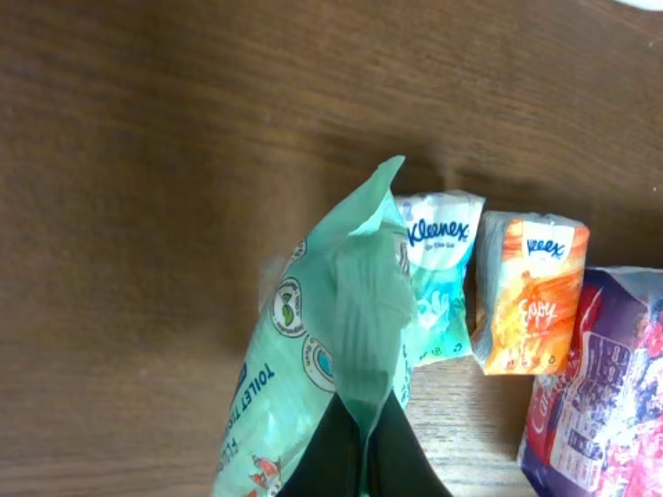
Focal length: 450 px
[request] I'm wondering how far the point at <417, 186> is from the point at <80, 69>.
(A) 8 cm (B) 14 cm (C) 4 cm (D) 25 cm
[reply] (B) 14 cm
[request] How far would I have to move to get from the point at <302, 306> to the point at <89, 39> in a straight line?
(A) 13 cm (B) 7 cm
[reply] (A) 13 cm
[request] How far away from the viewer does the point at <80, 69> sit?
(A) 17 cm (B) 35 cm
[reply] (A) 17 cm
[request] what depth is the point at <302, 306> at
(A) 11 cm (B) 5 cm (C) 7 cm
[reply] (A) 11 cm
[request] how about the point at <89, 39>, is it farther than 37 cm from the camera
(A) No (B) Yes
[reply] (A) No
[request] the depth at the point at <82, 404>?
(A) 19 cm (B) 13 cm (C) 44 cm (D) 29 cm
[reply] (A) 19 cm
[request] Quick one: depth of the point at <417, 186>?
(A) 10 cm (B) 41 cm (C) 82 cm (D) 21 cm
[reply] (D) 21 cm
